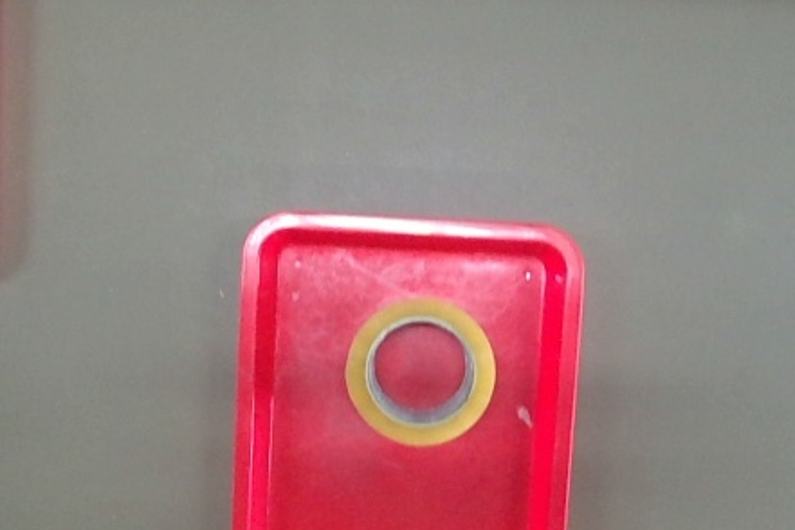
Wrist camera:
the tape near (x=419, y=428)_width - 110 millimeters
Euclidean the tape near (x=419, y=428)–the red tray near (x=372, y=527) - 114 millimeters
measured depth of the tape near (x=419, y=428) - 525 millimeters
